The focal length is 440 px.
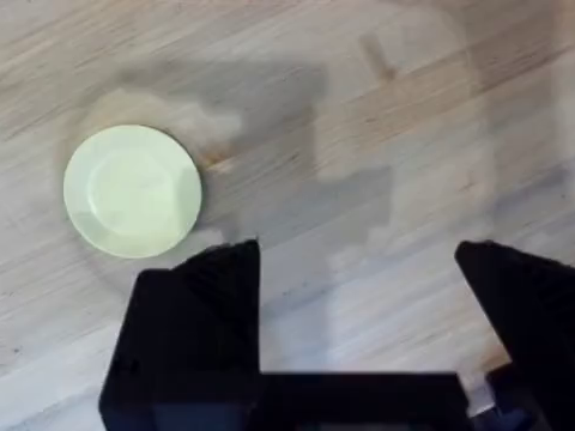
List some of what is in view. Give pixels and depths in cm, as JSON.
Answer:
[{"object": "pale yellow plate", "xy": [133, 193], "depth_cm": 37.0}]

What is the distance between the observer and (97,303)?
388mm

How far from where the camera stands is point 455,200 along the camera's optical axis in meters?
0.43

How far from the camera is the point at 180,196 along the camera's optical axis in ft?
1.23

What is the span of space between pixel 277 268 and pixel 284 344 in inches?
3.06

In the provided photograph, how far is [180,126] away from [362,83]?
0.16 meters

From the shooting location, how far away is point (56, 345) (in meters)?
0.39

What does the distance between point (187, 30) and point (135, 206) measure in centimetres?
15.4

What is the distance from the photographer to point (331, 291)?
0.42 metres

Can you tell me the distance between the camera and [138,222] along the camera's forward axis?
14.80 inches

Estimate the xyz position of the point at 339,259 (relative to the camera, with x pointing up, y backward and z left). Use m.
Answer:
(-0.042, -0.419, -0.049)

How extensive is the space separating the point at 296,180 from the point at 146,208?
135 millimetres

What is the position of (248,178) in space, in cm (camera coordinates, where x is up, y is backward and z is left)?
(3.3, -39.0, 3.5)

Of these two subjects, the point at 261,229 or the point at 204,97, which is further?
the point at 261,229

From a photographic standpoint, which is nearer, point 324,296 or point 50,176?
point 50,176

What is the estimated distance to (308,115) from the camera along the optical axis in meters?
0.39

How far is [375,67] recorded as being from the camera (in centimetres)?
39.0

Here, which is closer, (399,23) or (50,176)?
(50,176)
